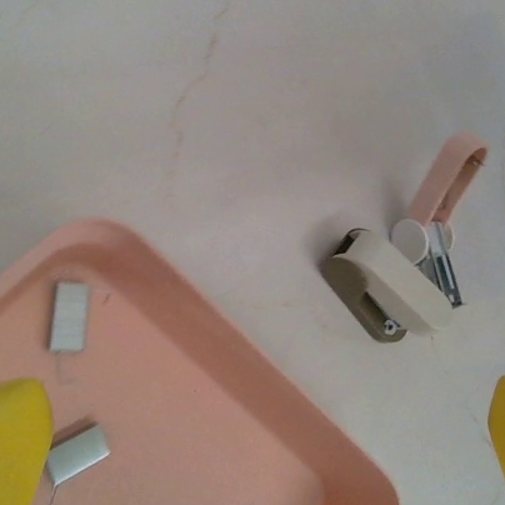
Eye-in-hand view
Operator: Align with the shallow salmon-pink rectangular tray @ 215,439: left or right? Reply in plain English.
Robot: The shallow salmon-pink rectangular tray @ 215,439 lies to the gripper's left.
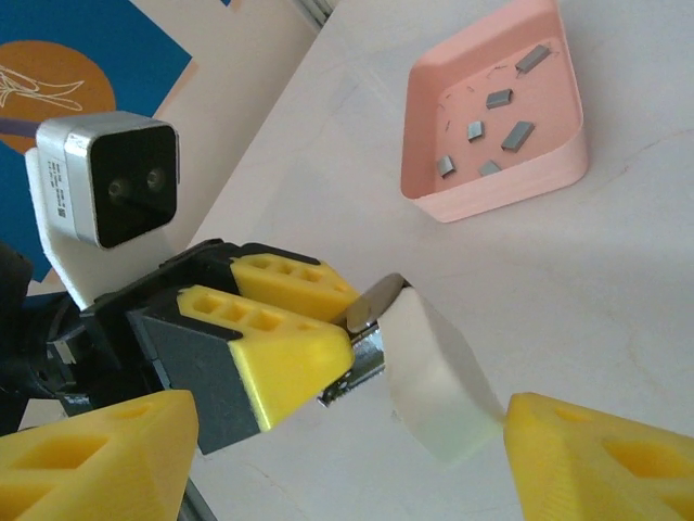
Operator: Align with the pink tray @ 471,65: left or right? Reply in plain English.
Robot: The pink tray @ 471,65 lies to the gripper's right.
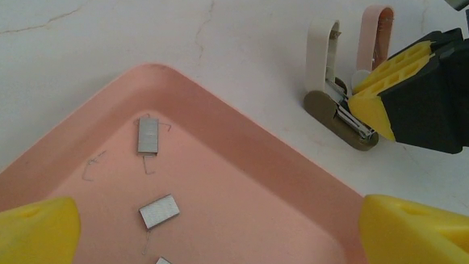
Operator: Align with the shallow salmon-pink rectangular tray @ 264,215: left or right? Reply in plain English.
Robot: The shallow salmon-pink rectangular tray @ 264,215 lies to the gripper's right.
